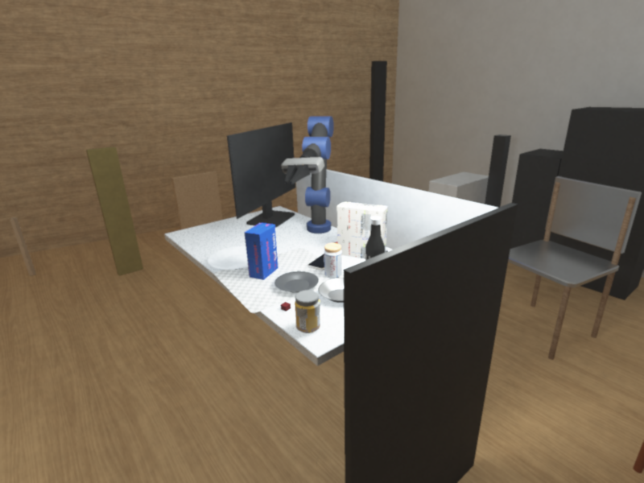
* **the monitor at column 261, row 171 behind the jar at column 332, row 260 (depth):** 0.48 metres.
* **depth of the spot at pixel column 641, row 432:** 1.60 metres.
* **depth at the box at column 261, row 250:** 1.26 metres.
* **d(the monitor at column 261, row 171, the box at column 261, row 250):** 0.60 metres.
